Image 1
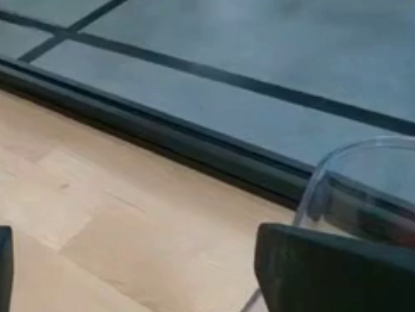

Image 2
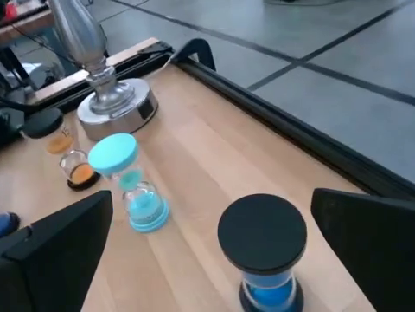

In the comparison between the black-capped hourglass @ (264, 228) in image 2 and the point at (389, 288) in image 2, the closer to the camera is the point at (389, 288) in image 2.
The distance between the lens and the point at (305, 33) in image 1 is 2.25 metres.
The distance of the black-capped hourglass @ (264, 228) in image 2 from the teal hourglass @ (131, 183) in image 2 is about 0.15 metres.
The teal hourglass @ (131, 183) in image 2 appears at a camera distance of 0.26 metres.
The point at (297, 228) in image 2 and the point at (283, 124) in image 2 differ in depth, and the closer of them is the point at (297, 228) in image 2.
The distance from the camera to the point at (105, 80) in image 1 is 2.01 metres.
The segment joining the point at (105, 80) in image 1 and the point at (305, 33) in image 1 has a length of 0.80 metres.
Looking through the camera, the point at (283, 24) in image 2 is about 2.68 metres away.
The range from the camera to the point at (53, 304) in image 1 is 0.28 metres.
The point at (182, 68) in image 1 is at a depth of 2.08 metres.
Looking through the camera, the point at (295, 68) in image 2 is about 2.07 metres away.
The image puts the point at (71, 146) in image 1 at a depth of 0.37 metres.
